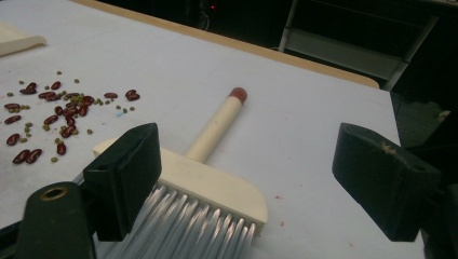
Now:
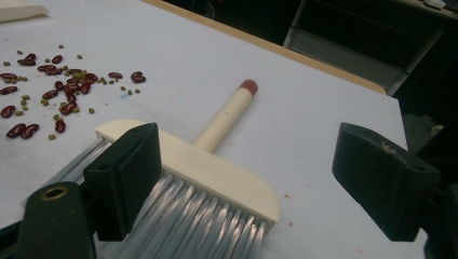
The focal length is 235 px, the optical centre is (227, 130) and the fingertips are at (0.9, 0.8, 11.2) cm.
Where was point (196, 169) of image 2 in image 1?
[187, 179]
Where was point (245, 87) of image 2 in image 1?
[234, 96]
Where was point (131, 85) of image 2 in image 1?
[126, 104]
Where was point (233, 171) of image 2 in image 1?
[223, 177]
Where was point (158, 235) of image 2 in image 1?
[156, 240]
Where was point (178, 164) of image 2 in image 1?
[171, 175]
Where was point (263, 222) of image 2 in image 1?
[252, 224]
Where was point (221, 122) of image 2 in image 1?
[211, 132]
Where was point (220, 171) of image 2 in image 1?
[211, 178]
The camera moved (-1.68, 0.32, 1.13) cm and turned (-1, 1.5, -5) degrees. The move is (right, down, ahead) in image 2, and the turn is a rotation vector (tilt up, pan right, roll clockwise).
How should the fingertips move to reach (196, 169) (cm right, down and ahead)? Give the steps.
Same point in image 1: (187, 179)
Lens distortion: small
Corrected for the turn = (187, 179) rotated by (1, -1.5, 5) degrees = (177, 171)
Disparity in x = 177 - 196 = -19 px
Pixels from centre = 177 - 227 = -50 px
Depth = (focal length × move right - pixels from centre × move ahead) / disparity = (235 × (-1.68) - (-50) × 1.13) / (-19) = (-394.8 - (-56.5)) / (-19) = -338.3 / (-19) = 17.8 cm
Right of the camera = (x - centre x) × depth / focal length = (196 - 227) × 17.8 / 235 = -2.3 cm
Down from the camera = (y - centre y) × depth / focal length = (169 - 130) × 17.8 / 235 = 3.0 cm
Offset = (right, down, depth) - fingertips = (-2.3, 3.0, 17.8) - (0.9, 0.8, 11.2) = (-3.2, 2.2, 6.6) cm
Between the fingers? no
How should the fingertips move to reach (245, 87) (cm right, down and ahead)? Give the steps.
Same point in image 1: (234, 96)
Lens distortion: small
Corrected for the turn = (234, 96) rotated by (1, -1.5, 5) degrees = (231, 92)
Disparity in x = 231 - 245 = -14 px
Pixels from centre = 231 - 227 = 4 px
Depth = (focal length × move right - pixels from centre × move ahead) / disparity = (235 × (-1.68) - 4 × 1.13) / (-14) = (-394.8 - 4.52) / (-14) = -399.32 / (-14) = 28.5 cm
Right of the camera = (x - centre x) × depth / focal length = (245 - 227) × 28.5 / 235 = 2.2 cm
Down from the camera = (y - centre y) × depth / focal length = (87 - 130) × 28.5 / 235 = -5.2 cm
Offset = (right, down, depth) - fingertips = (2.2, -5.2, 28.5) - (0.9, 0.8, 11.2) = (1.3, -6.0, 17.3) cm
Between the fingers? no
